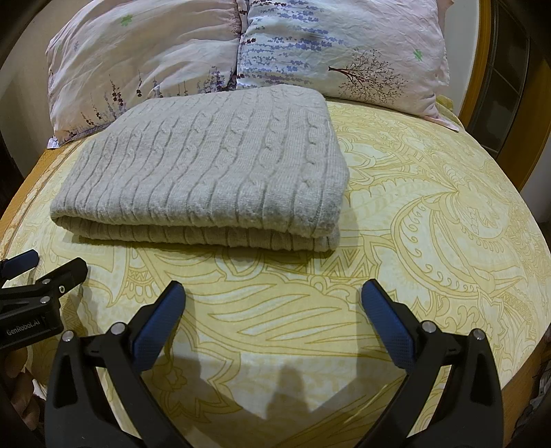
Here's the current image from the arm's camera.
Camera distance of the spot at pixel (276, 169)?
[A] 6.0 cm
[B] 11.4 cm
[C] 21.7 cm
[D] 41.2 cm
B

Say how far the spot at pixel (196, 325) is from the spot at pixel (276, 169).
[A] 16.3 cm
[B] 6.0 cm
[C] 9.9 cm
C

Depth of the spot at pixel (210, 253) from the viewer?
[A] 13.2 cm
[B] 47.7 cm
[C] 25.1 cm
A

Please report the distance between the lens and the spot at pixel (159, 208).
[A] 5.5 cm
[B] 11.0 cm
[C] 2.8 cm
B

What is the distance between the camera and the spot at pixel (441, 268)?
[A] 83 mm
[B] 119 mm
B

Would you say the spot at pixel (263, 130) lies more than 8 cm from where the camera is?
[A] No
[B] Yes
B

